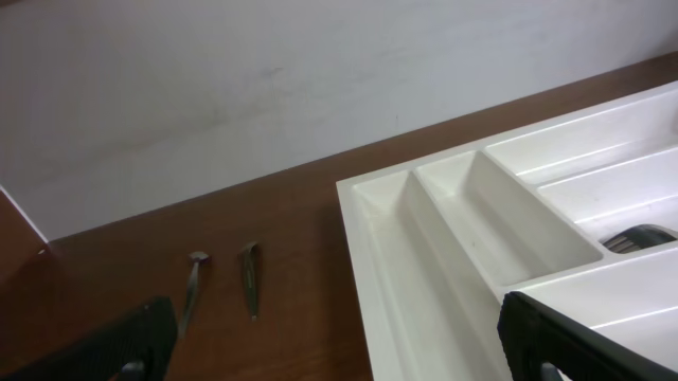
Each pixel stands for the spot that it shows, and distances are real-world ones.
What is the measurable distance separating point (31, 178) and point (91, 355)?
2.448 feet

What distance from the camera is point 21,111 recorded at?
0.56 metres

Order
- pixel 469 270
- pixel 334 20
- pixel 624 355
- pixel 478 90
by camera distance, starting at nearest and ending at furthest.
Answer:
pixel 624 355 < pixel 469 270 < pixel 334 20 < pixel 478 90

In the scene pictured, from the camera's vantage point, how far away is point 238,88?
22.55 inches

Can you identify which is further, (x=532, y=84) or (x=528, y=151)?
(x=532, y=84)

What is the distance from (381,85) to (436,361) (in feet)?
1.49

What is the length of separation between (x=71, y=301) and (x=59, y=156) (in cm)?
27.7

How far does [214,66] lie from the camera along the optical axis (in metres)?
0.55

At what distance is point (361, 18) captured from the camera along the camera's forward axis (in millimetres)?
542

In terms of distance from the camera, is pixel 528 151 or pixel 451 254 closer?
pixel 451 254

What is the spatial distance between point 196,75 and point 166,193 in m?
0.23

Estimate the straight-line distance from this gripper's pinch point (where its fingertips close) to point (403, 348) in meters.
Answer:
0.21

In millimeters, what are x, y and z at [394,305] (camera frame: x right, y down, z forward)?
(50, 106, 318)

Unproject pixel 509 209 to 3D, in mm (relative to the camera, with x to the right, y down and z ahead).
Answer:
(174, 18, 354)

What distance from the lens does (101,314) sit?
0.42 m

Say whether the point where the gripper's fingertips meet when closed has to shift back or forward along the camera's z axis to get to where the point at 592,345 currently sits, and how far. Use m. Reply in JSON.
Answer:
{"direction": "back", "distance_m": 0.032}

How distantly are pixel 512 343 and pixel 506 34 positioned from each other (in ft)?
2.02

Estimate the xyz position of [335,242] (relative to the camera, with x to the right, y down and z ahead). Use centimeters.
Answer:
(-0.7, 6.3, 42.2)

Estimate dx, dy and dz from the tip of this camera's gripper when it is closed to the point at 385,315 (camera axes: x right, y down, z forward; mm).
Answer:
(33, 55, 150)

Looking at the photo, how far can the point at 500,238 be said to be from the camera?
348 millimetres

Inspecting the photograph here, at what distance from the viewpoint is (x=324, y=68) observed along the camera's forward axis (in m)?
0.57

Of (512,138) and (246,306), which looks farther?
(512,138)

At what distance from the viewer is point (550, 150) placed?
0.41 metres

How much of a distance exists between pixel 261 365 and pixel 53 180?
0.57 m

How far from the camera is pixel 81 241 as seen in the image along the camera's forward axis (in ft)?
2.05

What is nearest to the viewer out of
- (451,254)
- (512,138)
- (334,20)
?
(451,254)

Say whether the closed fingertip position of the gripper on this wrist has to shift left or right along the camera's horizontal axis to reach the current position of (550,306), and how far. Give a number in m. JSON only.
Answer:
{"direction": "right", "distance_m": 0.145}
